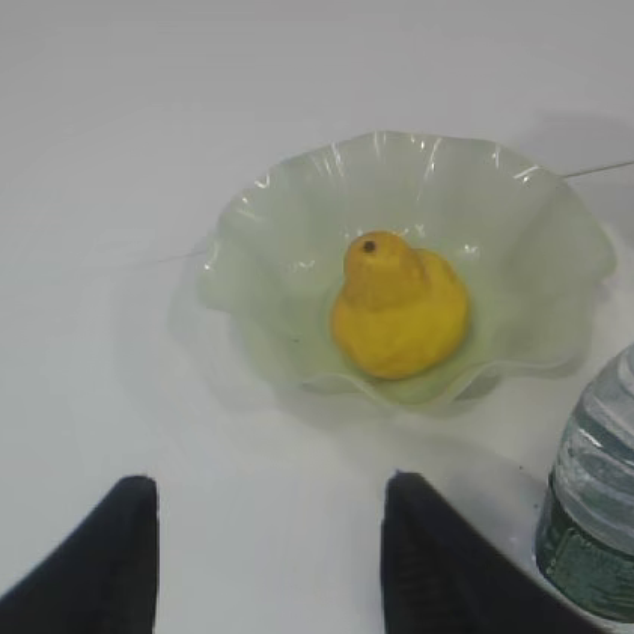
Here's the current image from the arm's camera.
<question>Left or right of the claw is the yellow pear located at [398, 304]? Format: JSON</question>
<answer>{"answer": "right"}</answer>
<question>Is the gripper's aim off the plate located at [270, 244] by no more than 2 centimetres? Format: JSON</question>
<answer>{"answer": false}</answer>
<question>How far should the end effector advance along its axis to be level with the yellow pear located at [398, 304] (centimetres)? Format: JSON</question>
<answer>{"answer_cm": 25.4}</answer>
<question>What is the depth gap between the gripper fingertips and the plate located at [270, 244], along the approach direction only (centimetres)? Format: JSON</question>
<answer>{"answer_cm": 35.3}</answer>
